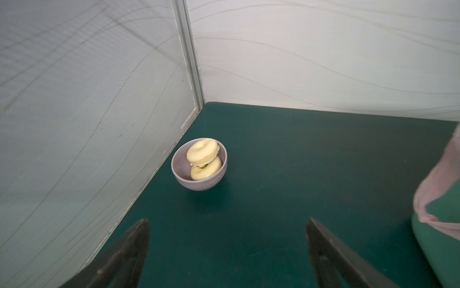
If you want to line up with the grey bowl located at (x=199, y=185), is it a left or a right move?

Left

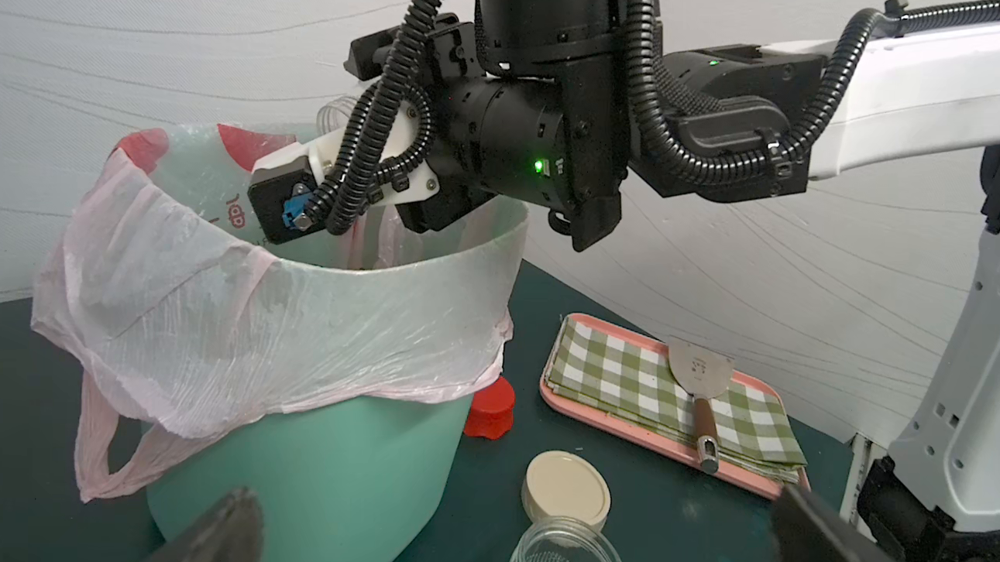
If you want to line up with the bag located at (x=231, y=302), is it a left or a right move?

Left

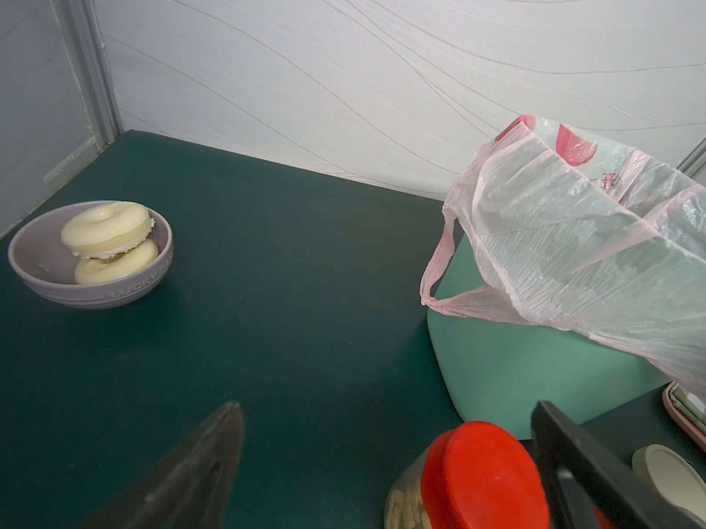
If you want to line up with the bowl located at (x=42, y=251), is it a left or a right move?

Left

